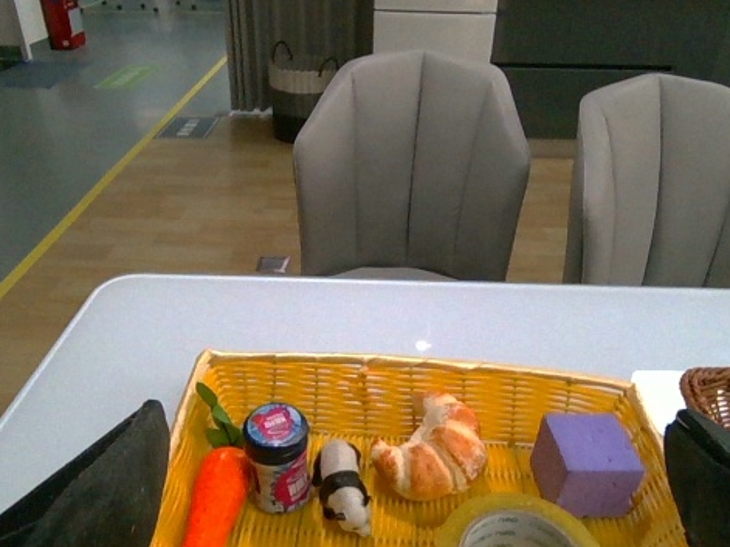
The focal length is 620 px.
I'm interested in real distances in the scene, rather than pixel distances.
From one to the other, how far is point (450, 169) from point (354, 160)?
0.173 m

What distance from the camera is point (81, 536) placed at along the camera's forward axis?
2.84 inches

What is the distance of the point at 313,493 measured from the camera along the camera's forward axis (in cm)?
48.7

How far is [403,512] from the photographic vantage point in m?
0.479

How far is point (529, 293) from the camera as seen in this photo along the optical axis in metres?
0.801

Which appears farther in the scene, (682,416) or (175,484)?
(175,484)

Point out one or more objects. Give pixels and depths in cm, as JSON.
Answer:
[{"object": "carrot", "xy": [211, 538], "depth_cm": 41.9}]

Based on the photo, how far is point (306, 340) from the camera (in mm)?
701

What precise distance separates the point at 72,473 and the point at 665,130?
1.158 meters

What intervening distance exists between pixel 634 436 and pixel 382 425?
0.210 meters

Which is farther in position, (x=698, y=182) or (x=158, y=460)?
(x=698, y=182)

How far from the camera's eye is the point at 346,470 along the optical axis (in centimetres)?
45.7

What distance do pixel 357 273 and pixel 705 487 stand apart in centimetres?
117.5

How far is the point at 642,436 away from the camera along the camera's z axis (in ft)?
1.626

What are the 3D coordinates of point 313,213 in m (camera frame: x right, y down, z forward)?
(-0.092, -0.107, 1.109)

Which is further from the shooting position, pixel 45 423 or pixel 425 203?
pixel 425 203

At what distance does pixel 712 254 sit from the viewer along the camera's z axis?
1.122m

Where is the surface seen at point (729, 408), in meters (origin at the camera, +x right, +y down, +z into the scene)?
(0.322, 0.119, 0.545)
